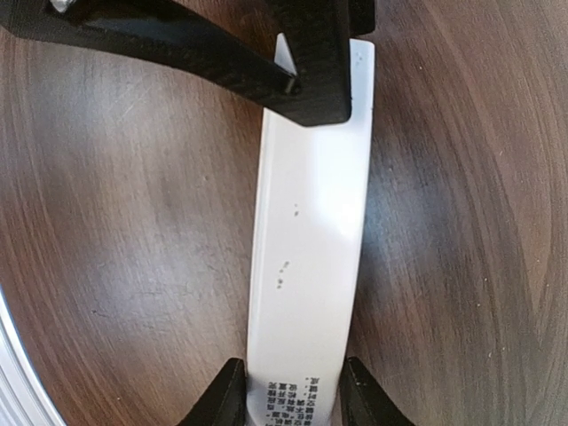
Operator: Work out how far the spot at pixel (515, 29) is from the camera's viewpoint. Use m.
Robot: The spot at pixel (515, 29) has a depth from the camera of 0.098 m.
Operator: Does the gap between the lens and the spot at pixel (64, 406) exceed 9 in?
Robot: No.
